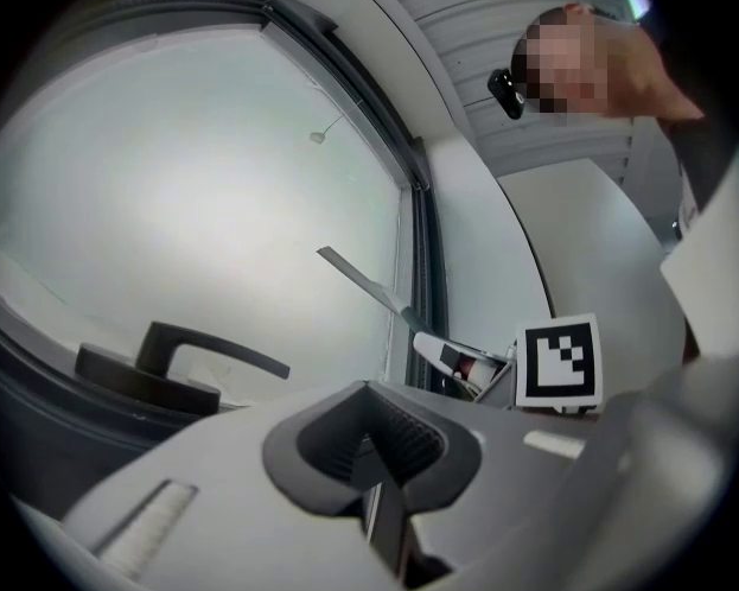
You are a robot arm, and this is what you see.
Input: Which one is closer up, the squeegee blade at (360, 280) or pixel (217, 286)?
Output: pixel (217, 286)
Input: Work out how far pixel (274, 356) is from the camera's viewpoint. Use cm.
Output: 18.6 centimetres
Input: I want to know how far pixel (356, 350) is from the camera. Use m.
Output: 0.304 metres
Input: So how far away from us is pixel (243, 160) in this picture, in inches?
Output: 6.9 inches
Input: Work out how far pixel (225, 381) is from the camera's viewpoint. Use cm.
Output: 13.6 centimetres
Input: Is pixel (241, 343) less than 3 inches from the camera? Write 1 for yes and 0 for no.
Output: 0
